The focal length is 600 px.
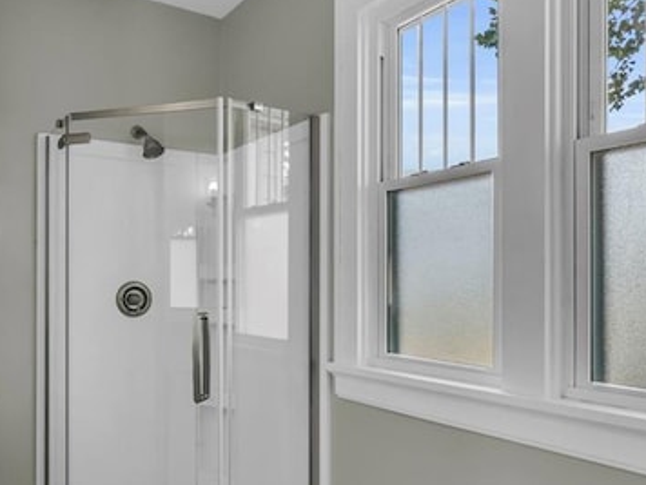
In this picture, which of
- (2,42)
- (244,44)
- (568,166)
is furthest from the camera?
(244,44)

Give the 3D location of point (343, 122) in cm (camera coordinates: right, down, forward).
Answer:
(7, -44, 232)

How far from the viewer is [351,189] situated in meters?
2.27

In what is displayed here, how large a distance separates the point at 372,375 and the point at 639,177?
0.99m

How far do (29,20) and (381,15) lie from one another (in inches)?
61.7

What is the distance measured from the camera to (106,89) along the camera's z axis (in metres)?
2.84

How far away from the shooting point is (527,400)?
1.63m

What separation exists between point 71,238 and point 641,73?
204cm

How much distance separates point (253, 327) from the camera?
233cm

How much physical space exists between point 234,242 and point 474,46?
105 cm

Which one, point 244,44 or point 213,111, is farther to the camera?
point 244,44

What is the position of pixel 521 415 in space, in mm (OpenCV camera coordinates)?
(522, 462, 1651)

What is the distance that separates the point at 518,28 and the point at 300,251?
1084 mm

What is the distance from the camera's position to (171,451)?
7.78ft

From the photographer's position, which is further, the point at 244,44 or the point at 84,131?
the point at 244,44

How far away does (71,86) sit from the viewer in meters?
2.73

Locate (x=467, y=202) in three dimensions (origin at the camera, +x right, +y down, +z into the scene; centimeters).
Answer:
(44, -12, 197)

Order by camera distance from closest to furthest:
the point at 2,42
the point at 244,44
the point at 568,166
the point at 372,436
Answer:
the point at 568,166, the point at 372,436, the point at 2,42, the point at 244,44

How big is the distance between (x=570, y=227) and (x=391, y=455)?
0.95m

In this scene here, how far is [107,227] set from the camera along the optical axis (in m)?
2.42

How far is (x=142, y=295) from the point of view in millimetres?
2414

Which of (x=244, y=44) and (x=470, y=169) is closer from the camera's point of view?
(x=470, y=169)

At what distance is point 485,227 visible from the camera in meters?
1.91
